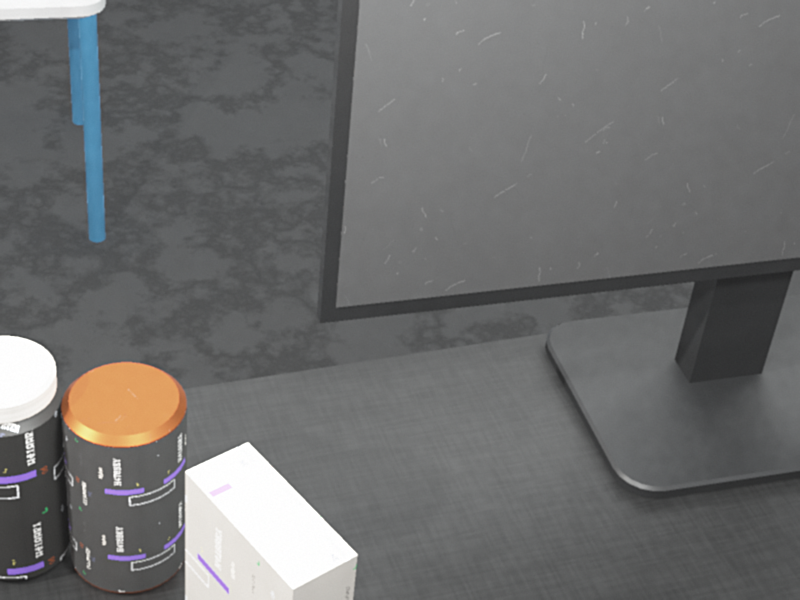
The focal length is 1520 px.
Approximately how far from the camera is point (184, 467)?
32.87 inches

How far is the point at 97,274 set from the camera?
2.55m

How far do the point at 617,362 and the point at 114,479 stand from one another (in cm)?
39.0

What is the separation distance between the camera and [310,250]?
8.712ft

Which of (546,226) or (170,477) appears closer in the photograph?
(170,477)

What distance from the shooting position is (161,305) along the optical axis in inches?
98.48

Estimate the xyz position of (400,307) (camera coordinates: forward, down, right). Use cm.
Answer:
(90.8, 0.4, 0.0)

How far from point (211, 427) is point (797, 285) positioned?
6.278 ft

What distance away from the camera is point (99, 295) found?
2508 millimetres

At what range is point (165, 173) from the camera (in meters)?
2.80

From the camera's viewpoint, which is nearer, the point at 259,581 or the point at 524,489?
the point at 259,581

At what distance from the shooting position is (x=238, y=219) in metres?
2.71

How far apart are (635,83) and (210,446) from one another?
0.35 meters

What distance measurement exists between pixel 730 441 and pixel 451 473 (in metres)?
0.19

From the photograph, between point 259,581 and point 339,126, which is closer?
point 259,581

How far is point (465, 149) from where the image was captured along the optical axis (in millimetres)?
848

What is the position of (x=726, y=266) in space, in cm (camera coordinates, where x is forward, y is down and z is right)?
(96.2, -2.1, 20.6)
